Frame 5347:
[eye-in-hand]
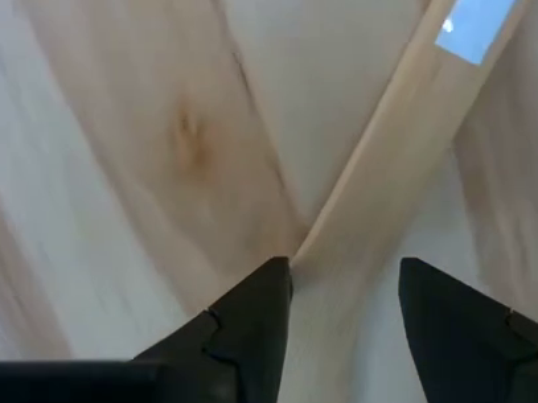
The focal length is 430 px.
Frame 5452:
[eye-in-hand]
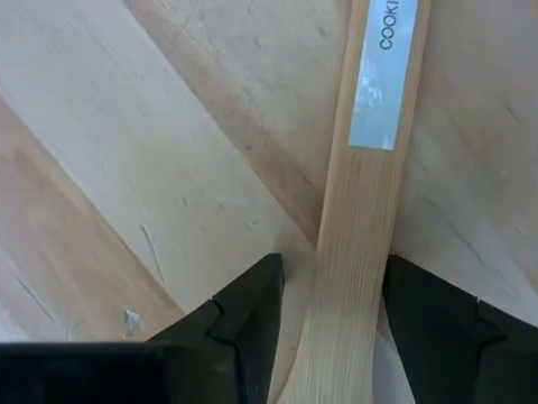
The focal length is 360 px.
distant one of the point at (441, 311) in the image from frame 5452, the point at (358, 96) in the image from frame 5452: The point at (358, 96) in the image from frame 5452
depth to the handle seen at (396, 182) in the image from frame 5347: 4.1 inches
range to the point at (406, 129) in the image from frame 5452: 3.7 inches
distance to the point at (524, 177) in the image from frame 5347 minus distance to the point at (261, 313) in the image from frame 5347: 1.2 inches
